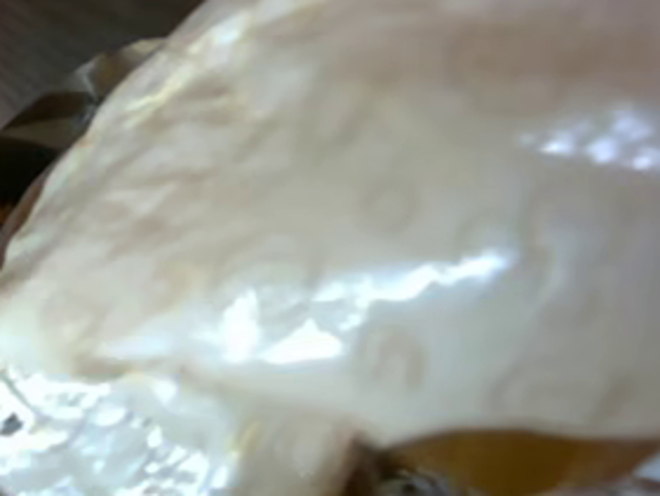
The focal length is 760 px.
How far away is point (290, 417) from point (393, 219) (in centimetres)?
2.2

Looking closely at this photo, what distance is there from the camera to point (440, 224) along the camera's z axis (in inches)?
3.02

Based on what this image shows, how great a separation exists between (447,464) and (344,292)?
21 millimetres

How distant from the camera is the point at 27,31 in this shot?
0.507 feet

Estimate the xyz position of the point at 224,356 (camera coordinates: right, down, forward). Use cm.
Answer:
(-1.0, 1.1, 7.4)

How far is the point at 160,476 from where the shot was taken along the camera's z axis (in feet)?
0.234

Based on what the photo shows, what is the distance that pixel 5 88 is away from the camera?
6.48 inches

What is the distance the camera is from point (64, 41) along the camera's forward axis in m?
0.148

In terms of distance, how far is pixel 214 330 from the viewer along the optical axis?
0.241 ft

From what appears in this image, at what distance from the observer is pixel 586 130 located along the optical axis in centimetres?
7.6

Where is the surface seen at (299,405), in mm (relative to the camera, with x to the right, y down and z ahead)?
(-3, 16, 76)

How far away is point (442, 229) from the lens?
0.077 metres

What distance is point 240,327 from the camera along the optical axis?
74 millimetres

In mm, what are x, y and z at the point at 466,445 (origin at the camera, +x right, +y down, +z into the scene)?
(13, 20, 80)
